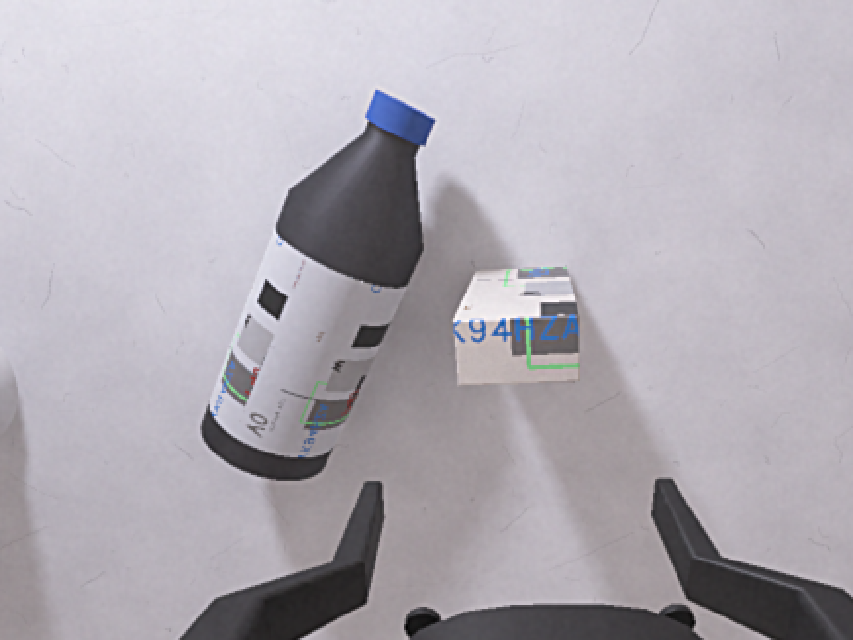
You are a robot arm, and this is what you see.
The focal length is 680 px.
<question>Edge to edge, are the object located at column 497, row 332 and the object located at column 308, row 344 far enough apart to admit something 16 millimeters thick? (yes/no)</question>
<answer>yes</answer>
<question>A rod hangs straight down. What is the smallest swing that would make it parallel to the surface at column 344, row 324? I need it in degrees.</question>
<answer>58</answer>
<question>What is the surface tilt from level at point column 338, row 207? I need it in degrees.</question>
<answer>31</answer>
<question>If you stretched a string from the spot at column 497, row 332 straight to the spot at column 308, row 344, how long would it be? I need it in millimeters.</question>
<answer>100</answer>
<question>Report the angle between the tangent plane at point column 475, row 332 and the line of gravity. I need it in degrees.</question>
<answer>89</answer>
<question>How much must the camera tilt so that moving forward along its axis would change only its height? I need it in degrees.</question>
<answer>17</answer>
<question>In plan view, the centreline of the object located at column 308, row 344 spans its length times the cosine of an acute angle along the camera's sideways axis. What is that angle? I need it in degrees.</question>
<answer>66</answer>
